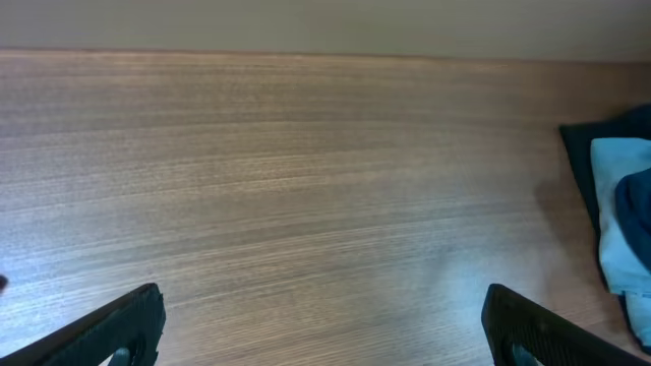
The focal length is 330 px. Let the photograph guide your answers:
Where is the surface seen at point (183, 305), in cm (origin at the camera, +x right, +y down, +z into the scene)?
(-12.9, 11.1, 29.8)

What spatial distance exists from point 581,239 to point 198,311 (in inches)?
18.73

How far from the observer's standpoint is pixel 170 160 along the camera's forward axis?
13.35 inches

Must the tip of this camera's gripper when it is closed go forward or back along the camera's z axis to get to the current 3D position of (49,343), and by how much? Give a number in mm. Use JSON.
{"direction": "back", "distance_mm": 34}

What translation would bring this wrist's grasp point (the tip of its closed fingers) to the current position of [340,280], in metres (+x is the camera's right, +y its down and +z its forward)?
(0.015, 0.066, 0.244)

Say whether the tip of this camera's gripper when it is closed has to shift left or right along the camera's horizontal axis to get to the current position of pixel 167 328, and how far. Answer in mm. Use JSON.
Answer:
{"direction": "left", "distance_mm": 139}

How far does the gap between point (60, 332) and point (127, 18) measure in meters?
0.359

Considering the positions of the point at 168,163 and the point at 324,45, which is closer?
the point at 168,163

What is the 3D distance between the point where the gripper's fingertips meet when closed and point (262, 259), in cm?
24.5

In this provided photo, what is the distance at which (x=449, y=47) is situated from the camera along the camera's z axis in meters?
0.464

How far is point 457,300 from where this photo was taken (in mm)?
363

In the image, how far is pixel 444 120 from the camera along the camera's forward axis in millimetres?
445

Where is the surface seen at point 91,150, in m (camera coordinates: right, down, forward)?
(-0.232, -0.032, 0.323)

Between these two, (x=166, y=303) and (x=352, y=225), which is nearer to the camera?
(x=166, y=303)

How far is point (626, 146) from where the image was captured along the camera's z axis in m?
0.420

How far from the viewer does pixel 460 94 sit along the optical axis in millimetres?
468

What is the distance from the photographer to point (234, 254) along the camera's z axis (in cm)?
32.3

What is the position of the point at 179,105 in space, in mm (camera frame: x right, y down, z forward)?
(-161, -86, 361)

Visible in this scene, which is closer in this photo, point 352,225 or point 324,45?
point 352,225

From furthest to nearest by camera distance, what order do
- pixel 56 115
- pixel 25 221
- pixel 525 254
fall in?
pixel 525 254 → pixel 56 115 → pixel 25 221

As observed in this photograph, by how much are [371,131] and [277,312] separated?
23.4cm

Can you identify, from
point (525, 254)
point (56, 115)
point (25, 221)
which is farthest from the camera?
point (525, 254)

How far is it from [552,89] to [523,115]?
0.091 meters

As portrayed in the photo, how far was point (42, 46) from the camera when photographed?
0.344 m

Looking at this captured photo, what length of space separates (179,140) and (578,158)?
20.96 inches

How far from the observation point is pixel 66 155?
0.317 metres

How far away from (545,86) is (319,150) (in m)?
0.397
